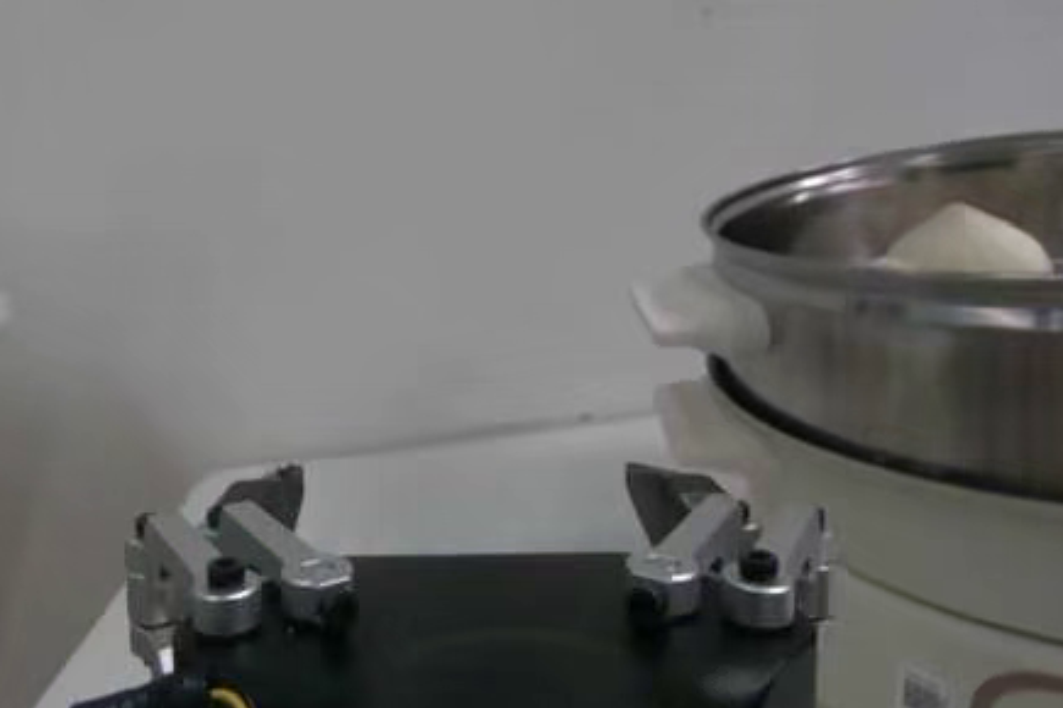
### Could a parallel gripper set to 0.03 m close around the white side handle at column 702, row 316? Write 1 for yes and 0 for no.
0

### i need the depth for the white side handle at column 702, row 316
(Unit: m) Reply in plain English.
It's roughly 0.330 m from the lens.

